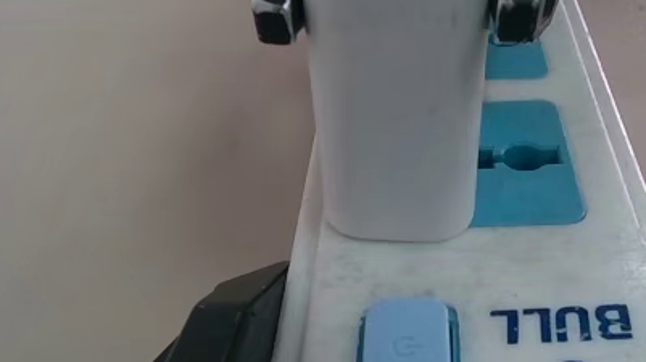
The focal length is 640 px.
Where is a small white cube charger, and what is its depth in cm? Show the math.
Location: (390, 60)
Edges: (310, 45), (487, 45)
Span in pixels = 487 - 310 = 177 px
Physical span: about 2.1 cm
Distance = focal length * physical span / span in pixels = 640 * 2.1 / 177 = 7.6 cm
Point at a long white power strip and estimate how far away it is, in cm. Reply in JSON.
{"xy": [543, 333], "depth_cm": 8.3}
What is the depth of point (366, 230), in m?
0.095
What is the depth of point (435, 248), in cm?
9.5
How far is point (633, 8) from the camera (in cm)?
20.9
